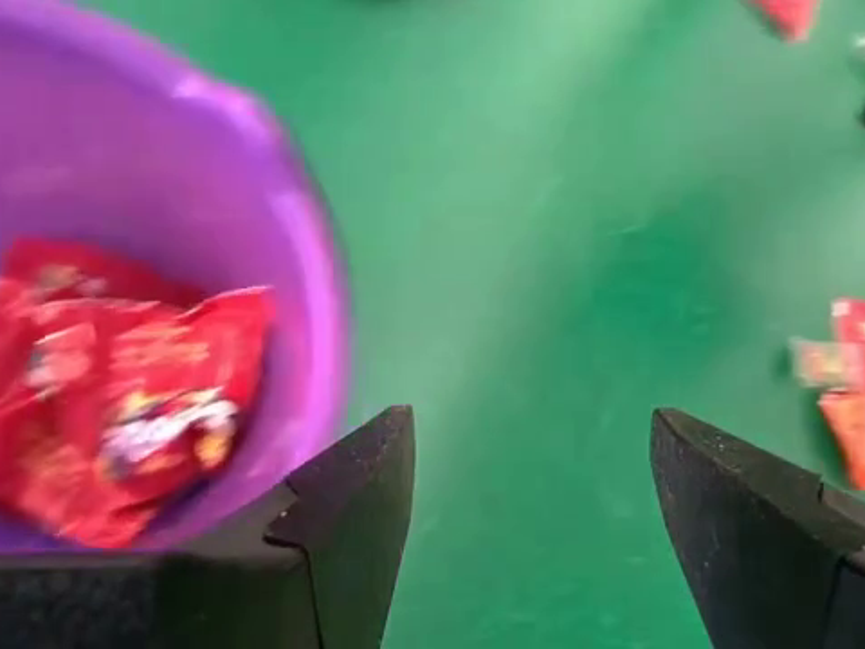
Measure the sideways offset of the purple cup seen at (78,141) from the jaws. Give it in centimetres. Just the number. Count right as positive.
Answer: -13.1
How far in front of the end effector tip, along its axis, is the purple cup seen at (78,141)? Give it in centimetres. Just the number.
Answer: 8.4
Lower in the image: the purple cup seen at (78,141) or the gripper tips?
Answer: the gripper tips
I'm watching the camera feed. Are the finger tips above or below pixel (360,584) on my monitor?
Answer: above
